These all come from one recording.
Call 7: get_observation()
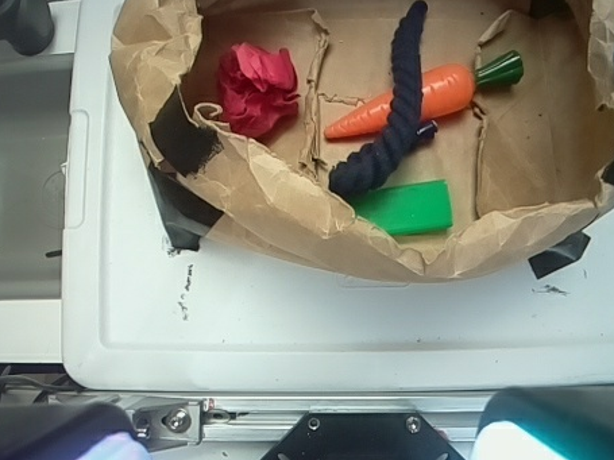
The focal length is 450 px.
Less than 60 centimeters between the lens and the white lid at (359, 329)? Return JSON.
{"result": true}
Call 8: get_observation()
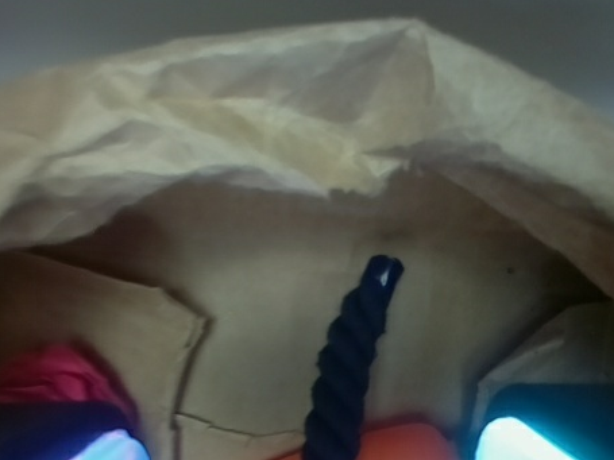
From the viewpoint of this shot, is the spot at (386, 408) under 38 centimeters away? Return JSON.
{"result": true}
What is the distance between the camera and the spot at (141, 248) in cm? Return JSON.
{"result_cm": 15.3}
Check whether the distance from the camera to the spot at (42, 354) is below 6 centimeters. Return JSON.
{"result": false}
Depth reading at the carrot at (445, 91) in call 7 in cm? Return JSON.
{"result_cm": 27.2}
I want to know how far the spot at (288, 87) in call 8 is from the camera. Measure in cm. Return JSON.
{"result_cm": 6.5}
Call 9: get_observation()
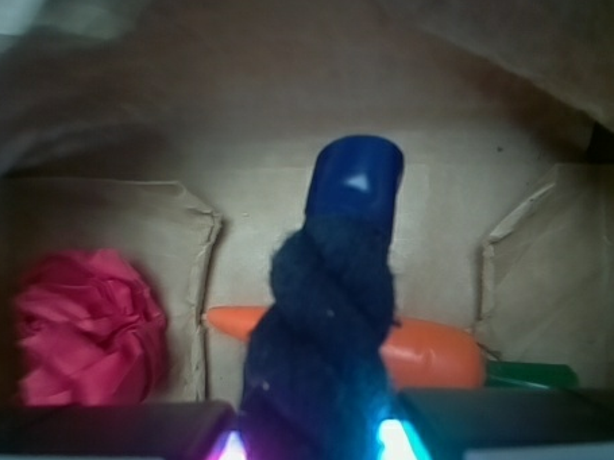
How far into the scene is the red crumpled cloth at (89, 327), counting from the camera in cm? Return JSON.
{"result_cm": 12.8}
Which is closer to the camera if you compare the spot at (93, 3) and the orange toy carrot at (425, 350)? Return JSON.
{"result": "spot at (93, 3)"}
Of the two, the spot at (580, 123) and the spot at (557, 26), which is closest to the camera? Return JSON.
{"result": "spot at (557, 26)"}
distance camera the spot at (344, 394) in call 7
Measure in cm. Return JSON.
{"result_cm": 26.9}
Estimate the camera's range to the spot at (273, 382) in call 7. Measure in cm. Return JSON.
{"result_cm": 27.1}
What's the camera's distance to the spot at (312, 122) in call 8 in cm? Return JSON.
{"result_cm": 6.7}
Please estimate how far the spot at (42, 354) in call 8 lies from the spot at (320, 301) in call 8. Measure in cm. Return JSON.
{"result_cm": 9.4}
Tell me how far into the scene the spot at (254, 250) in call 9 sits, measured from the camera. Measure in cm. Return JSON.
{"result_cm": 16.8}
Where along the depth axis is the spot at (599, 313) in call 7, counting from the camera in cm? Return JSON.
{"result_cm": 27.5}
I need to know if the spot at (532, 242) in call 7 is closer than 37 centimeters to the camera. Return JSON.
{"result": true}
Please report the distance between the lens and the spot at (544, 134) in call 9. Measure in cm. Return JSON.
{"result_cm": 16.8}
